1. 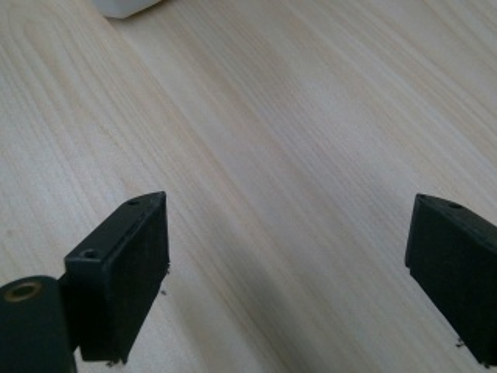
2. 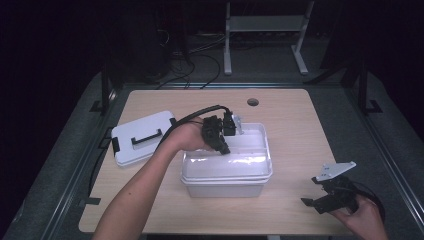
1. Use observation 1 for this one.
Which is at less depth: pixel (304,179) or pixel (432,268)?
Pixel (432,268) is closest.
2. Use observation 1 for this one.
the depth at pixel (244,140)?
The camera is 16.0 cm from pixel (244,140).
